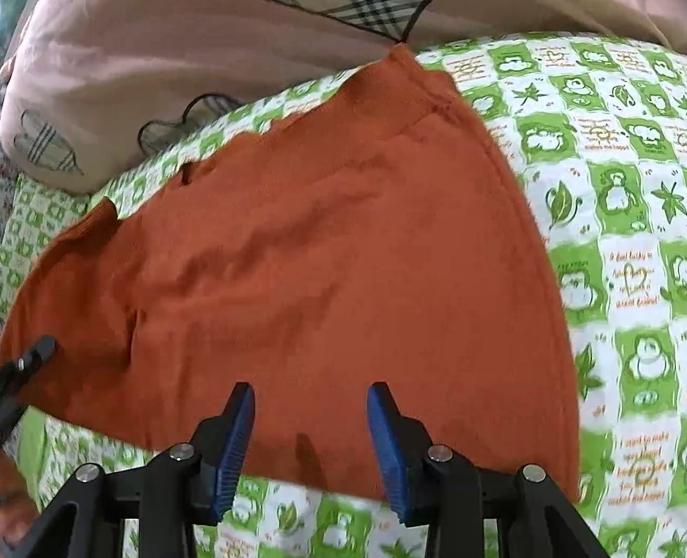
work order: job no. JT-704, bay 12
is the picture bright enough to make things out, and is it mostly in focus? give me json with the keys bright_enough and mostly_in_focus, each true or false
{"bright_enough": true, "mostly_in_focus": true}
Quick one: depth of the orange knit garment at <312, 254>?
19.7 cm
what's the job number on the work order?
it's JT-704
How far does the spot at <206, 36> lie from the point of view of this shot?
22.3 cm
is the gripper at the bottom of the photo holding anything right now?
no, its two jaws are open with nothing between them.
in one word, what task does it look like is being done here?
folding
